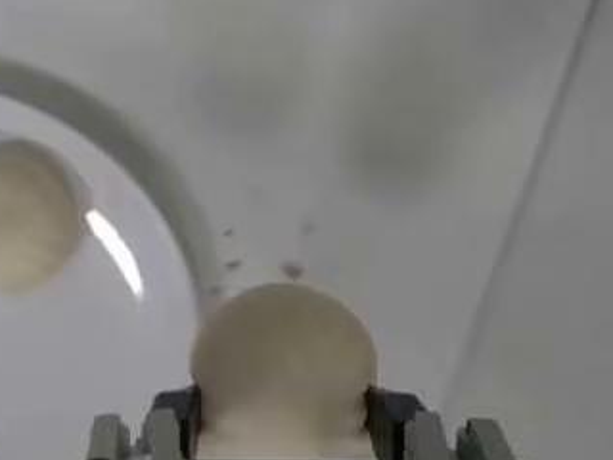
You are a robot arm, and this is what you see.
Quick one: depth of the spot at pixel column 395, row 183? 0.478 meters
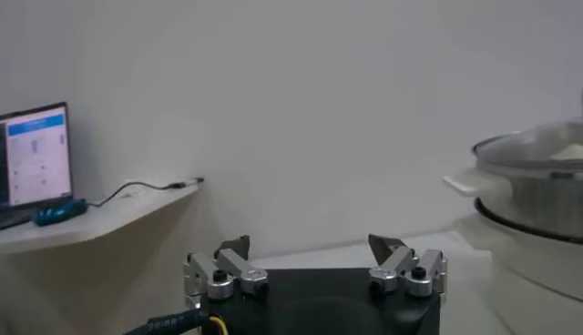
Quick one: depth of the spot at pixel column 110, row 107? 0.736 meters
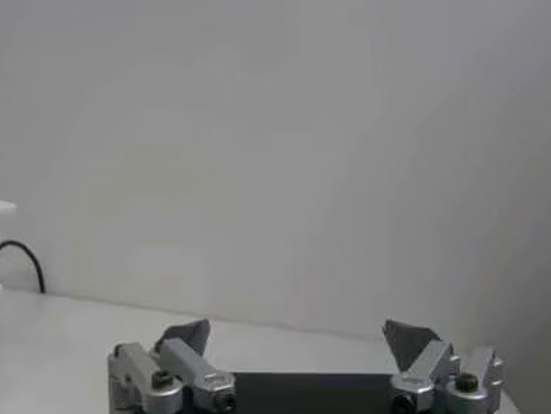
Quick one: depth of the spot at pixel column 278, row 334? 0.624 meters
